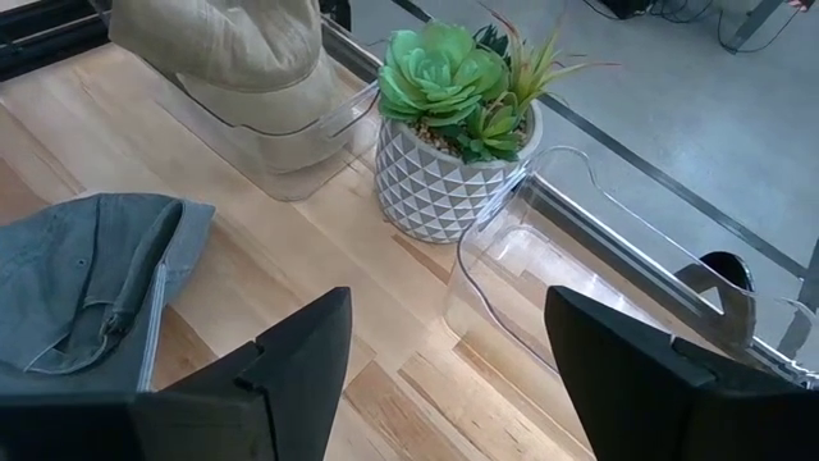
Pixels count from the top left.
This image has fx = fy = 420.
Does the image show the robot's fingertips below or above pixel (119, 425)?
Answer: In the image, the robot's fingertips are above pixel (119, 425).
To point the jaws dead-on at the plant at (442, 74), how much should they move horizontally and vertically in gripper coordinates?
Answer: Move the gripper 0.8 centimeters right and 5.6 centimeters up.
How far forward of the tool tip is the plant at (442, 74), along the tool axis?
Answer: Close to 22.9 centimeters.
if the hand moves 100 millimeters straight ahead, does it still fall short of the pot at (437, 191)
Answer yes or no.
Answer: Yes
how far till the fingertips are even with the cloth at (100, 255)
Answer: Looks like 21.3 centimeters.
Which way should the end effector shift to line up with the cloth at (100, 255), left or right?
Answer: Pretty sure it's left.
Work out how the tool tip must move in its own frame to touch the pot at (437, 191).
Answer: The fingertips will meet the pot at (437, 191) after a gripper-frame move of 0.6 centimeters right, 3.2 centimeters down and 22.9 centimeters forward.
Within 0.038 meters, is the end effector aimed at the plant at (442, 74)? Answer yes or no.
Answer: No
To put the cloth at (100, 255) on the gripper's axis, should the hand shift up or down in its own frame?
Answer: The gripper should go down.
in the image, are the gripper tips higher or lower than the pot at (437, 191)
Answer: The gripper tips are lower in the image.
